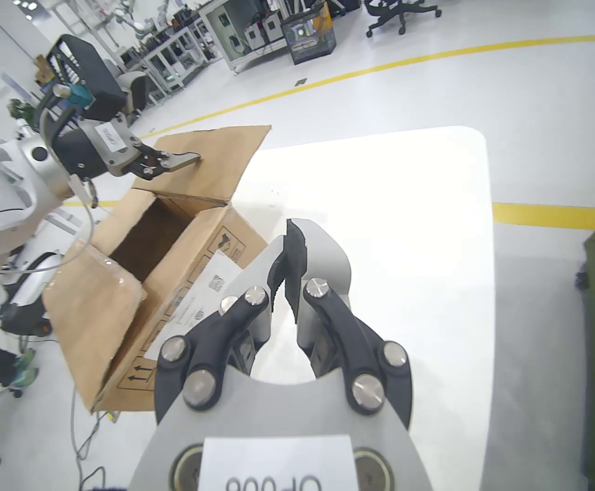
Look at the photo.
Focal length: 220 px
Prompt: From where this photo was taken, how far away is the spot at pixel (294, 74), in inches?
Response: The camera is 96.8 in from the spot at pixel (294, 74).

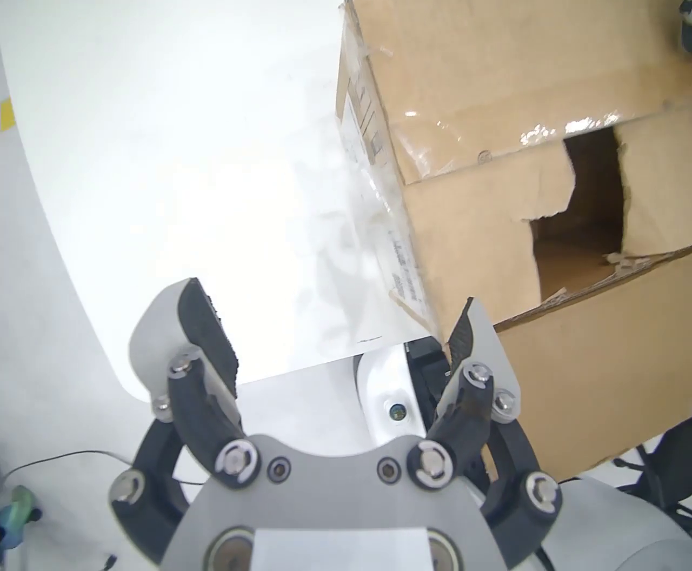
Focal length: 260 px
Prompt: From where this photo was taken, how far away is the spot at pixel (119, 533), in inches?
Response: The camera is 44.2 in from the spot at pixel (119, 533).

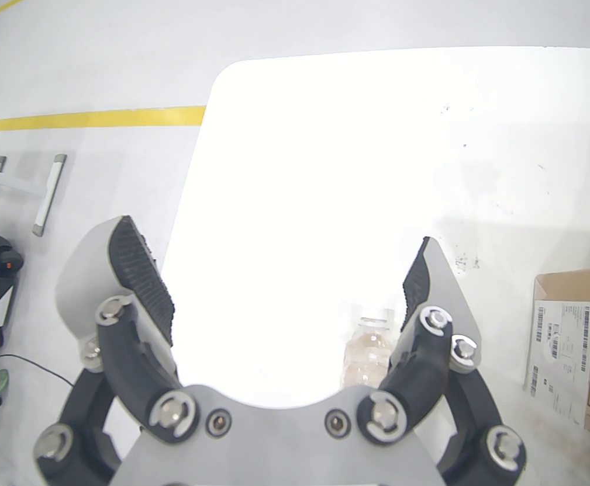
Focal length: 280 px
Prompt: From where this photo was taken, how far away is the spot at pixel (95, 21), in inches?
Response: The camera is 64.2 in from the spot at pixel (95, 21).

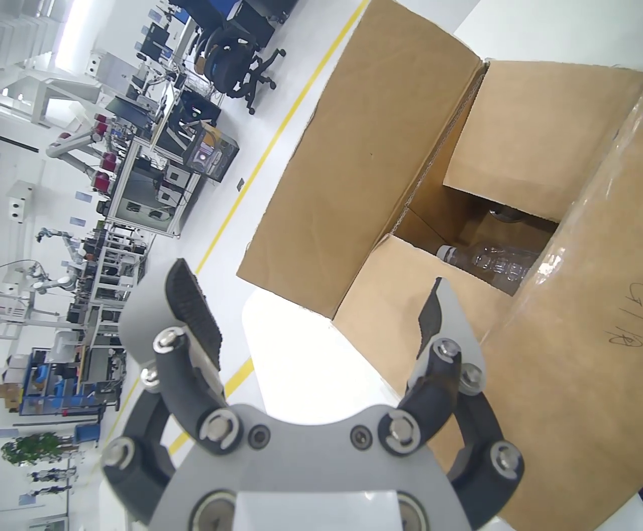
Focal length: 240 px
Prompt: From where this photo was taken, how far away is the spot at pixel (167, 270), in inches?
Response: The camera is 3.7 in from the spot at pixel (167, 270).

